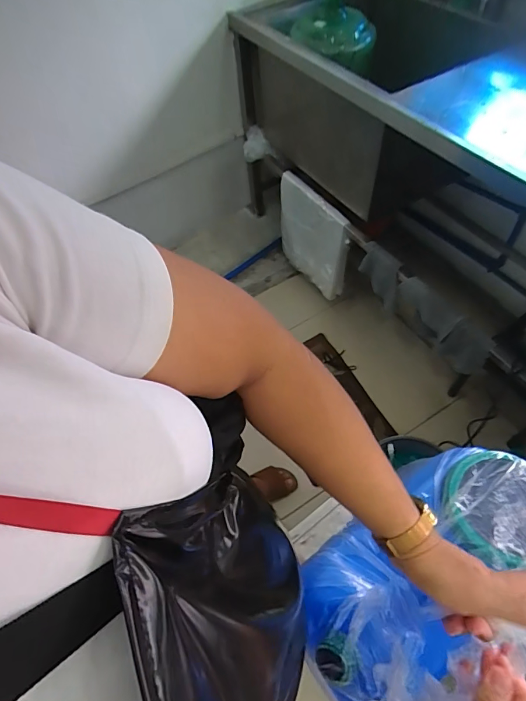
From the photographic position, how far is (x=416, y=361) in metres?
1.541

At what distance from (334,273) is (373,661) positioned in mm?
1202

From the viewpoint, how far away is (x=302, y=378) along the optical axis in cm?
30.4

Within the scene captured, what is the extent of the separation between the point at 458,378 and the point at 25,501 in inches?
59.28

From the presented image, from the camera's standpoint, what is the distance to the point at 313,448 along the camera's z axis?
1.068ft

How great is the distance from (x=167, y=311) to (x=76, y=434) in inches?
3.28

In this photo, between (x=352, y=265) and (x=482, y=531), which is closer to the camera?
(x=482, y=531)

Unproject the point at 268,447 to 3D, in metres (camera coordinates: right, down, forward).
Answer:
(0.018, 0.310, 1.279)

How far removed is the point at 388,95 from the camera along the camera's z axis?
3.059 feet

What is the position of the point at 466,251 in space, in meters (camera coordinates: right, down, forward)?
(0.805, -0.391, 1.583)

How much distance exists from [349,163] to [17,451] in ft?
4.131

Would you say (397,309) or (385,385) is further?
(385,385)

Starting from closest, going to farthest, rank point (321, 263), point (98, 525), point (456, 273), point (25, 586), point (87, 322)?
point (25, 586)
point (98, 525)
point (87, 322)
point (321, 263)
point (456, 273)

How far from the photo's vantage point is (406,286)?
1.161 metres

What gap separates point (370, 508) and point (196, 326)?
0.217 m

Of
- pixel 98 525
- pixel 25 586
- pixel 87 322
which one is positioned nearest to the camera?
pixel 25 586

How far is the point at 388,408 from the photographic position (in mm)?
1493

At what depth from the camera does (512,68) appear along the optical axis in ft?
3.354

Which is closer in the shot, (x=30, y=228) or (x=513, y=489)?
(x=30, y=228)

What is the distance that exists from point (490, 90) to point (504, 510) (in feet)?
3.509

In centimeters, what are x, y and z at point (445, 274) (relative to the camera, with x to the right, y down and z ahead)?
(74.6, -30.9, 164.0)

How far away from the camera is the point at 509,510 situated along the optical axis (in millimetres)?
428

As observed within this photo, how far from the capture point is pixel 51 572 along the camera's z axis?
0.147 metres
